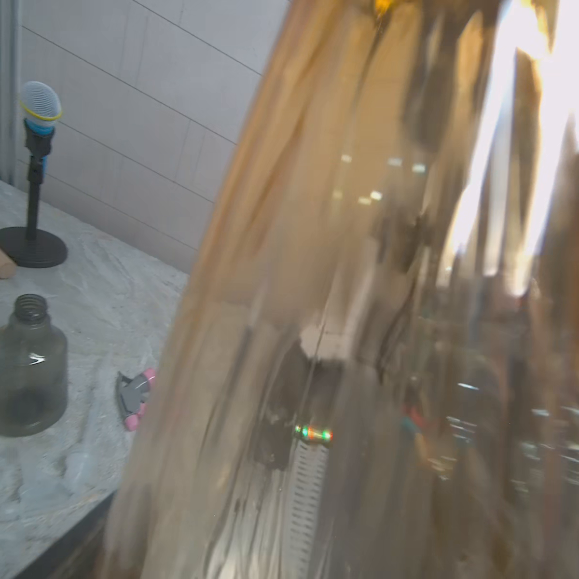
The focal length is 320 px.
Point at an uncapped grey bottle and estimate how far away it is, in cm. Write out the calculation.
Location: (23, 370)
Edge pixels: (19, 436), (35, 294)
Size in pixels = sqrt((35 - 19)^2 + (436 - 294)^2) = 143 px
True size: about 15.5 cm
Distance = focal length * true size / size in pixels = 320 * 15.5 / 143 = 34.7 cm
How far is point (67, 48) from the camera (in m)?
0.639
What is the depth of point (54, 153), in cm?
72.8
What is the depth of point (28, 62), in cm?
65.5
